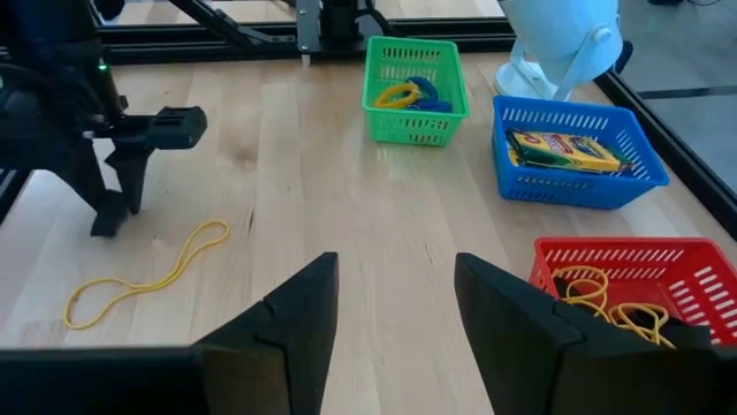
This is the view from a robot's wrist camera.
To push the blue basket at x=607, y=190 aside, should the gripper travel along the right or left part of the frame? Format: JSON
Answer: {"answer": "right"}
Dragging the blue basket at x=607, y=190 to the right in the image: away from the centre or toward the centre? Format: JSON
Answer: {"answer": "away from the centre"}
